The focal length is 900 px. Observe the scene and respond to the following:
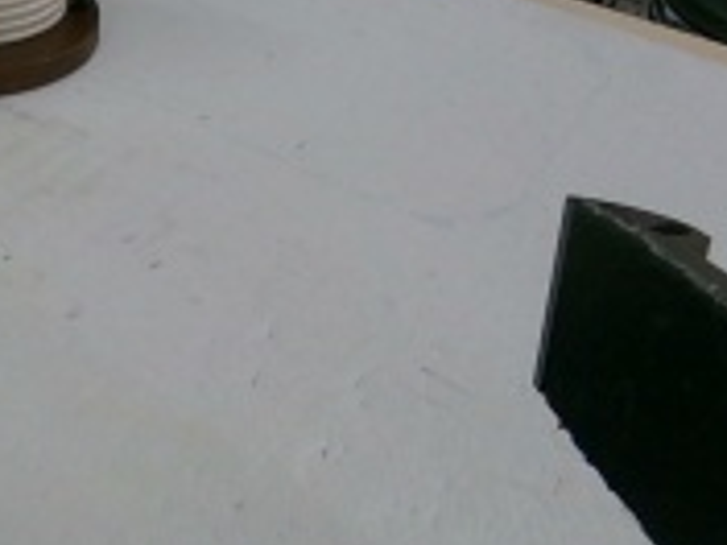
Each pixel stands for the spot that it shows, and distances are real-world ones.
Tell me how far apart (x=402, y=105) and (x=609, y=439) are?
273mm

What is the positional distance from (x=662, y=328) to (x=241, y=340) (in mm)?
163

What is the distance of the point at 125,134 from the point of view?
316 millimetres

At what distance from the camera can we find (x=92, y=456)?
0.207 meters

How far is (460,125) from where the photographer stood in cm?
36.1

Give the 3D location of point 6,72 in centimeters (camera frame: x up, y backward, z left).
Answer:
(7.5, -31.6, 13.1)

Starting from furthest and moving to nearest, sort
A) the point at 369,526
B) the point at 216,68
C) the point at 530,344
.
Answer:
the point at 216,68 → the point at 530,344 → the point at 369,526

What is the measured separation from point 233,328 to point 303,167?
8.8cm

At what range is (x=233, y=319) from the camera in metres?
0.254

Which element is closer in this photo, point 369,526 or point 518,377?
point 369,526

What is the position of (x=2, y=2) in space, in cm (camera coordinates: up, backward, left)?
(10.2, -31.8, 13.3)

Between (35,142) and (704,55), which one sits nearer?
(35,142)

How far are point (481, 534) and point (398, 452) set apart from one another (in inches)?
1.10

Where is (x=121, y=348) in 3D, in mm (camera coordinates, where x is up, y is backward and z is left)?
(-21, -236, 65)

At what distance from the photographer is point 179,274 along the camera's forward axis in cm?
26.4

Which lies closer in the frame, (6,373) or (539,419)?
(6,373)

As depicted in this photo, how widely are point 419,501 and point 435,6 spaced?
0.952 ft

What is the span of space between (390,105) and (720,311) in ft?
0.933

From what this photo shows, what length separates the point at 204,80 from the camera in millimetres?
356

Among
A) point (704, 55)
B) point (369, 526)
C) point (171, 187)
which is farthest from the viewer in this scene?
point (704, 55)

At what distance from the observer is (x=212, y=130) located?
0.328 metres

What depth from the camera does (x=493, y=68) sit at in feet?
1.329

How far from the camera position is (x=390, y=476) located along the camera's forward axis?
0.224 m
